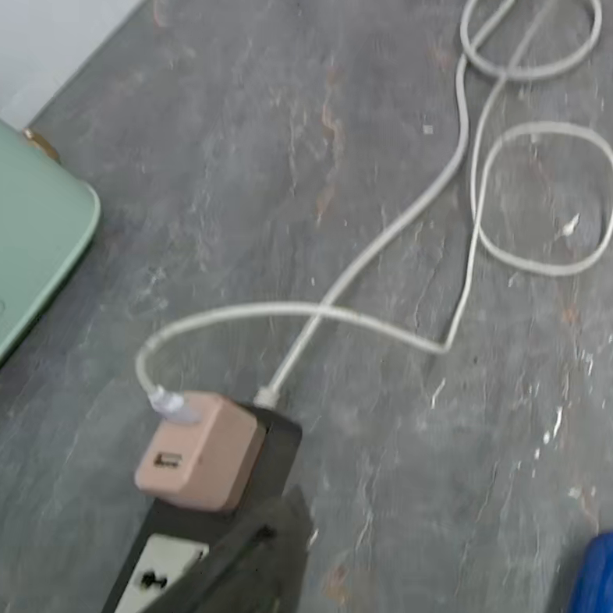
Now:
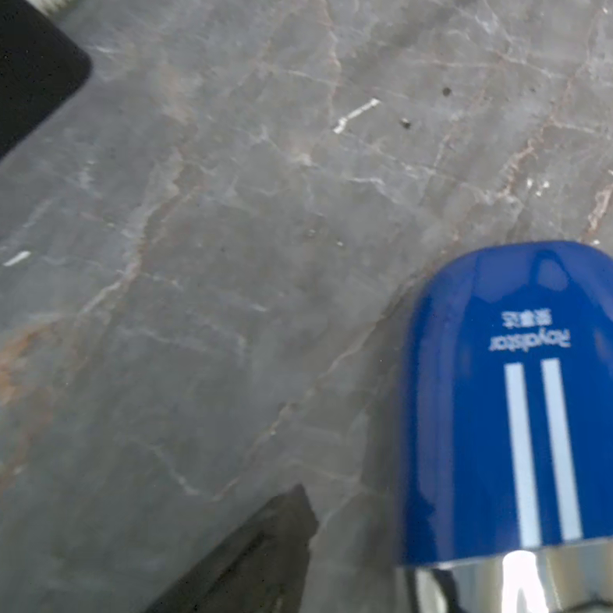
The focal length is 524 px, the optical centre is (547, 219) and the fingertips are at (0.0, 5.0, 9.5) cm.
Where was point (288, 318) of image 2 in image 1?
[450, 504]
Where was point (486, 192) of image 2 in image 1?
[512, 403]
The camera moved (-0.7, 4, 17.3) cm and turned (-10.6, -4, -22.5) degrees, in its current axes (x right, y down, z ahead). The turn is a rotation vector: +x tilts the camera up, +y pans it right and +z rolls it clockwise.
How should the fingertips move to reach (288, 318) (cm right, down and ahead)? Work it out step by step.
Same point in image 1: (450, 504)
Lens distortion: small, but non-square pixels can throw off triangulation
Estimated depth: about 13.2 cm
Right of the camera: about -6.5 cm
Down from the camera: about 2.3 cm
From the fingertips = (right, down, depth) - fingertips = (-6.5, 2.3, 13.2) - (0.0, 5.0, 9.5) = (-6.5, -2.7, 3.7) cm
Would closing now pinch that exact spot? no
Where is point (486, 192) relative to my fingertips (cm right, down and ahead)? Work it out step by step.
Same point in image 1: (512, 403)
Lens distortion: small, but non-square pixels can throw off triangulation
Estimated depth: about 14.7 cm
Right of the camera = (x - centre x) * depth / focal length = (486 - 547) * 14.7 / 524 = -1.7 cm
Down from the camera = (y - centre y) * depth / focal length = (192 - 219) * 14.7 / 524 = -0.8 cm
From the fingertips = (right, down, depth) - fingertips = (-1.7, -0.8, 14.7) - (0.0, 5.0, 9.5) = (-1.7, -5.8, 5.2) cm
Would closing now pinch that exact spot? no
